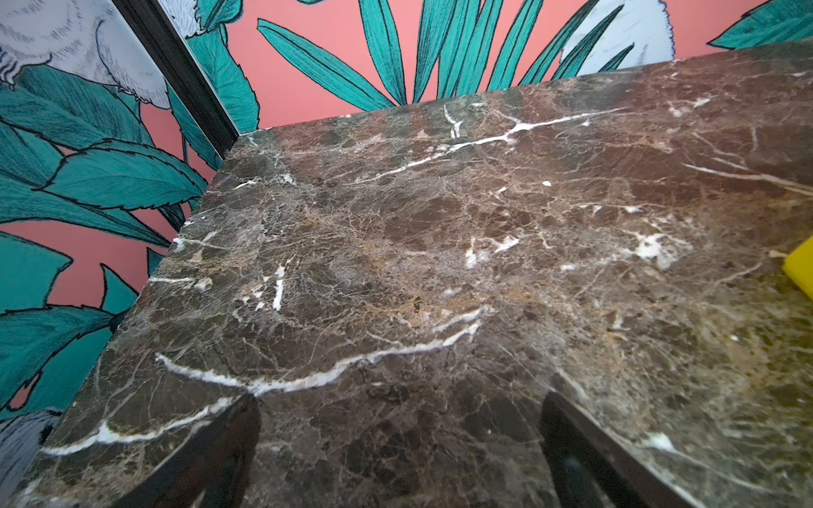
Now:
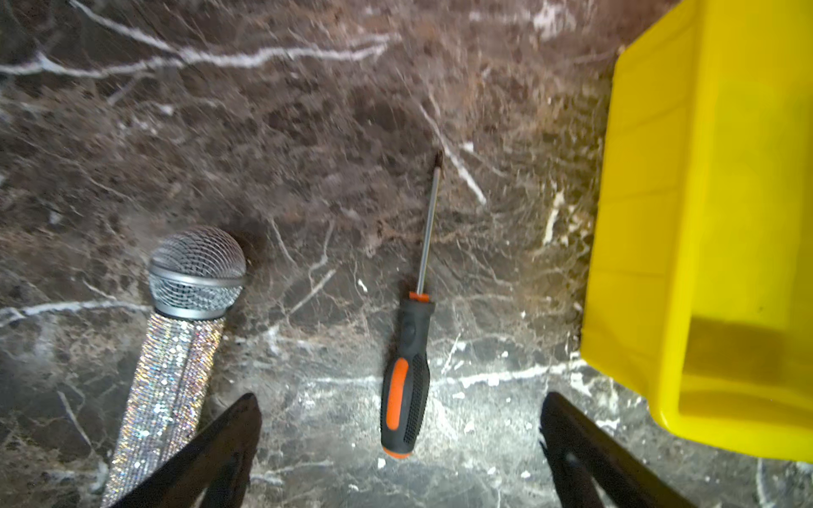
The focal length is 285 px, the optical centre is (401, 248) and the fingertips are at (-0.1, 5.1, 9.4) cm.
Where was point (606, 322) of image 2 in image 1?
out of view
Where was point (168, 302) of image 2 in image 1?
out of view
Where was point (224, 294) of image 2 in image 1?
out of view
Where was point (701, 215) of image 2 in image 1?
out of view
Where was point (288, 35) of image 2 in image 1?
[366, 338]
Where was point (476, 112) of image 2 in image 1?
[638, 380]
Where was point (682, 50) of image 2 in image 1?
out of view
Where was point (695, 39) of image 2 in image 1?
out of view
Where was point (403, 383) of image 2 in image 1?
out of view
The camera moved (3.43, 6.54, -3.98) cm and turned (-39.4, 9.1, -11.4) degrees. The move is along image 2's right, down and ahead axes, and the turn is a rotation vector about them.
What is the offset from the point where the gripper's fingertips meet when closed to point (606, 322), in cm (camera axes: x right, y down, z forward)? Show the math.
In image 1: out of view, so can't triangulate
Estimated depth ≈ 18.3 cm
Right of the camera ≈ 13.3 cm
Down from the camera ≈ 4.4 cm
Offset = (right, down, depth) − fingertips = (13.3, 4.4, 18.3) − (-0.1, 5.1, 9.4) = (13.4, -0.7, 8.9) cm
Would closing now pinch that exact spot? no
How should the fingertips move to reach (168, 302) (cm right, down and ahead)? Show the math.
In image 1: out of view, so can't triangulate
Estimated depth ≈ 15.9 cm
Right of the camera ≈ -13.0 cm
Down from the camera ≈ 2.8 cm
Offset = (right, down, depth) − fingertips = (-13.0, 2.8, 15.9) − (-0.1, 5.1, 9.4) = (-12.9, -2.3, 6.5) cm
Would closing now pinch that exact spot? no
